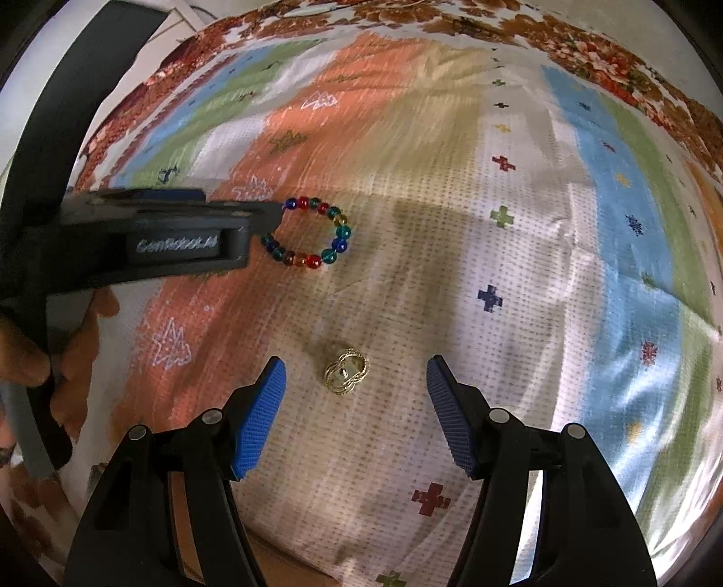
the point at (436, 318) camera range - 6 in.
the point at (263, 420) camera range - 3 in.
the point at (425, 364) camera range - 6 in.
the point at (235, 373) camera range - 6 in.
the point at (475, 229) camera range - 6 in.
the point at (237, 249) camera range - 3 in.
